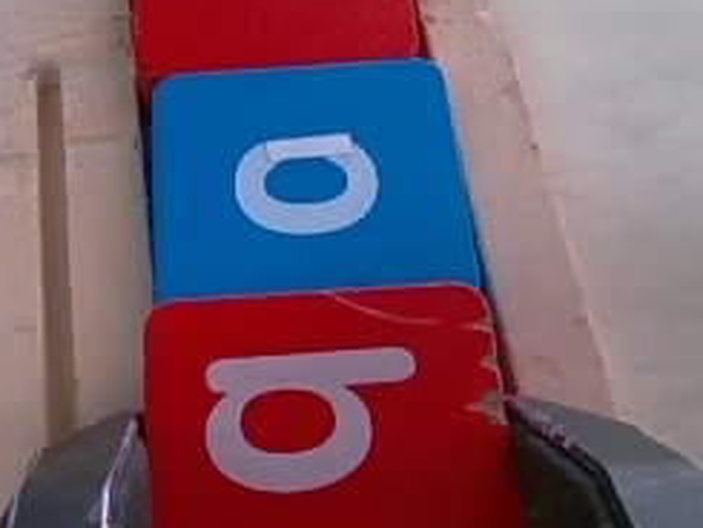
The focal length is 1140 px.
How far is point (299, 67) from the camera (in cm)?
11.6
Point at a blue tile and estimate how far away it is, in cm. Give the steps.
Pixel: (305, 179)
Endpoints: (153, 186), (460, 172)
Span in the image = sqrt((460 - 153)^2 + (186 - 172)^2) = 307 px
Physical span: about 2.9 cm
Distance = focal length * physical span / span in the image = 1140 * 2.9 / 307 = 10.8 cm
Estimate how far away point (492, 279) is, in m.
0.11
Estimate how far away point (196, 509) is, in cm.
9.2
